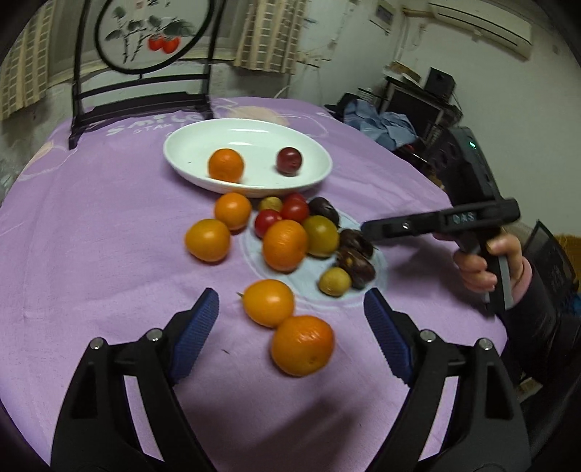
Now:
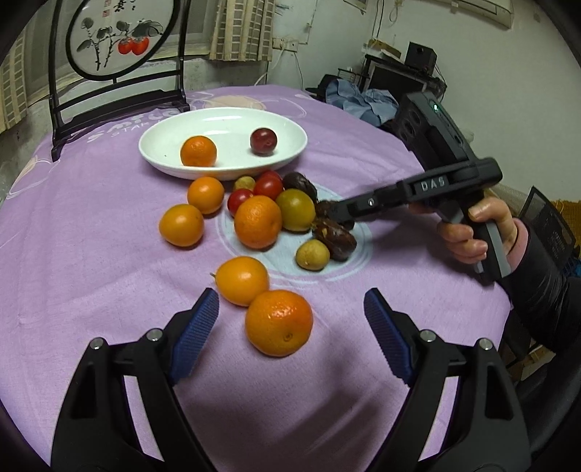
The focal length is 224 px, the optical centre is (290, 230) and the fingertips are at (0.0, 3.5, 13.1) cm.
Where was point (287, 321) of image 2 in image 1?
[314, 345]
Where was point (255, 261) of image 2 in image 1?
[283, 285]
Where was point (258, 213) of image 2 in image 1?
[288, 238]
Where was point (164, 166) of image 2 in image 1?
[189, 174]
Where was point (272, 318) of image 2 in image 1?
[301, 343]
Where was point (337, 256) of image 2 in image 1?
[357, 285]
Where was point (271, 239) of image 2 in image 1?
[296, 263]
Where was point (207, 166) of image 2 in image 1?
[234, 181]
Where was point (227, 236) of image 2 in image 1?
[252, 255]
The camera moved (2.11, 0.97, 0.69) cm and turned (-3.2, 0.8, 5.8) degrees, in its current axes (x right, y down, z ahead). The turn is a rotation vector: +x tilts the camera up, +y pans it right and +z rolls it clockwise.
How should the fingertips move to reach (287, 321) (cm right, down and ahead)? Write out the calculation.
In image 1: (314, 345)
Lens distortion: too large to triangulate
Depth: about 12.0 cm
Right of the camera: about -0.2 cm
Down from the camera: about 5.2 cm
From the fingertips = (right, down, depth) - fingertips = (-0.2, 5.2, 12.0) - (0.0, 3.5, 13.1) = (-0.2, 1.7, -1.1) cm
Between the fingers? maybe
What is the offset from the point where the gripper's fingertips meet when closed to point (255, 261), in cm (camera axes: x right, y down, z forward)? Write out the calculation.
In image 1: (283, 285)
Lens distortion: small
Without the rotation = (283, 285) rotated by (3.2, -0.8, -5.8) degrees = (285, 273)
Disparity in x = 285 - 255 = 30 px
Pixels from centre = 285 - 290 = -5 px
Depth = (focal length * move right - pixels from centre * move ahead) / disparity = (224 * 2.11 - (-5) * 0.69) / 30 = (472.64 - (-3.45)) / 30 = 476.09 / 30 = 15.9 cm
Right of the camera = (x - centre x) * depth / focal length = (255 - 290) * 15.9 / 224 = -2.5 cm
Down from the camera = (y - centre y) * depth / focal length = (261 - 230) * 15.9 / 224 = 2.2 cm
From the fingertips = (right, down, depth) - fingertips = (-2.5, 2.2, 15.9) - (0.0, 3.5, 13.1) = (-2.5, -1.3, 2.8) cm
Between the fingers? no
